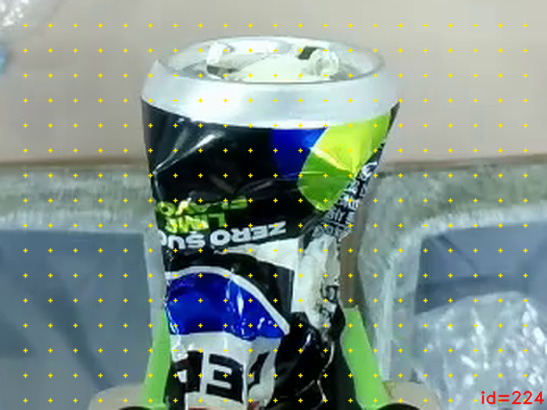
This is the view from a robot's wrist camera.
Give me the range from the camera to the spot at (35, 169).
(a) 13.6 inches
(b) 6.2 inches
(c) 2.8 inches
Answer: (a)
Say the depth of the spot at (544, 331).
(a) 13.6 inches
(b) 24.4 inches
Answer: (a)
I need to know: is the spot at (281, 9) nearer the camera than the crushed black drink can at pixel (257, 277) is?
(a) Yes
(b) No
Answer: (b)
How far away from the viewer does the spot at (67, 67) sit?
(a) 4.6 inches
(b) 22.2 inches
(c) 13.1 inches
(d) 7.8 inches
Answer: (c)
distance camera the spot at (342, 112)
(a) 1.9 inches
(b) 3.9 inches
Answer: (b)
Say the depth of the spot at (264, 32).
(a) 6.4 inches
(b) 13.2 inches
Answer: (b)
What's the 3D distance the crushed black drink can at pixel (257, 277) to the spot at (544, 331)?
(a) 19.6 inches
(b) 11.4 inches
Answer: (b)
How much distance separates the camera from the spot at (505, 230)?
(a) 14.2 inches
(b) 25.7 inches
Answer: (a)
